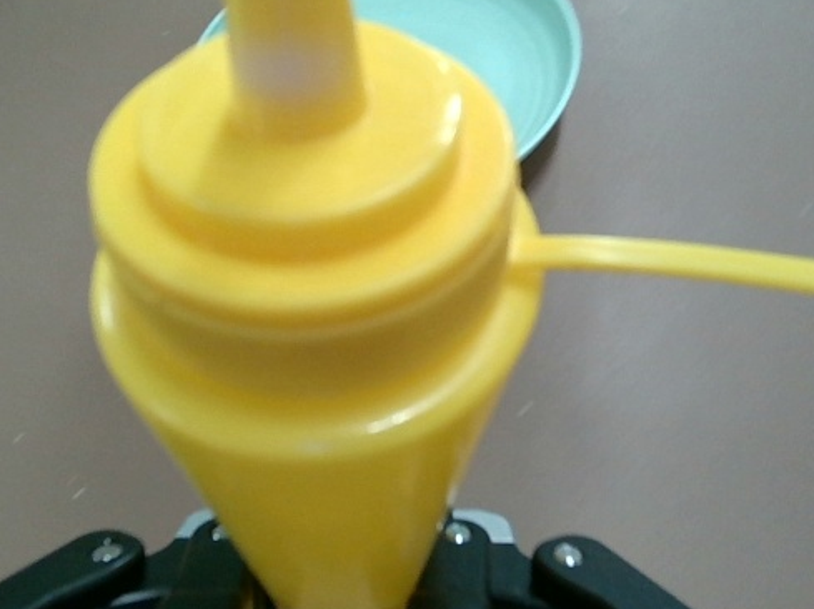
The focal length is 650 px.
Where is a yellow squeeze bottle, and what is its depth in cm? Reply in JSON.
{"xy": [312, 310], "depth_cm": 6.8}
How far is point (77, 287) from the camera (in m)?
0.303
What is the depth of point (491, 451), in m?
0.237
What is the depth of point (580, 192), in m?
0.292
